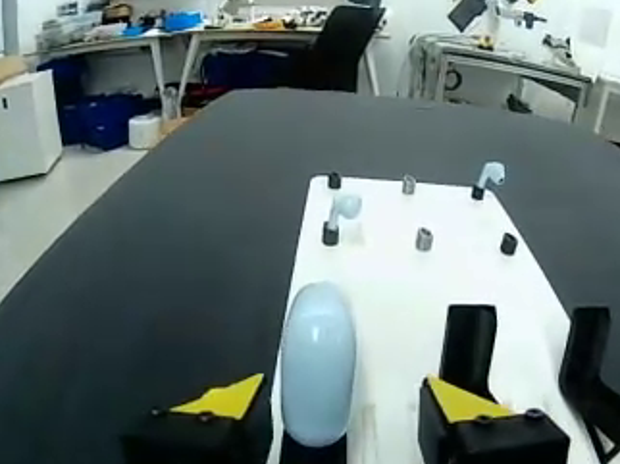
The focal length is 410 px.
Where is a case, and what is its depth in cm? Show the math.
Location: (318, 359)
Edge pixels: (282, 364), (355, 364)
Span in pixels = 355 − 282 = 73 px
Actual span ≈ 2.1 cm
Depth = focal length × actual span ÷ span in pixels = 410 × 2.1 ÷ 73 = 11.8 cm
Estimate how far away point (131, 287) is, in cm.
21.5
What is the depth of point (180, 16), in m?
2.300
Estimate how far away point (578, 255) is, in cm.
28.4
